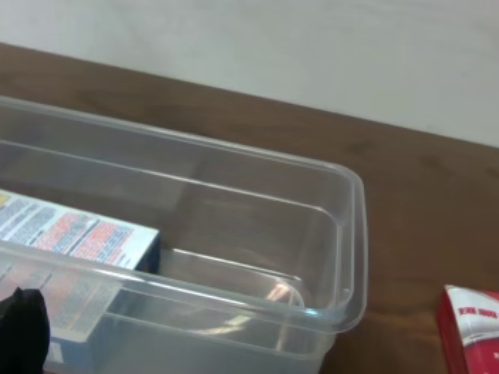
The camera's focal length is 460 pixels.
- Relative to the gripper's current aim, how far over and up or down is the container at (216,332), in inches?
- 1.1 in to the left / 3.6 in down
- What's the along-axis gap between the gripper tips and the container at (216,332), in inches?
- 3.6 in
